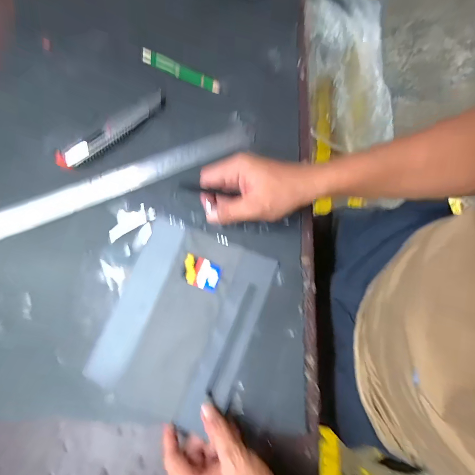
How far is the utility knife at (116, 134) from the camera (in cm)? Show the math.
Opposite edges: (57, 166), (165, 98)
Physical size across the line of sight: about 18.5 cm
Size in the image = sqrt((165 - 57)^2 + (166 - 98)^2) = 128 px
Focal length: about 290 px
Distance from the camera = focal length * physical size / size in the image = 290 * 18.5 / 128 = 41.9 cm
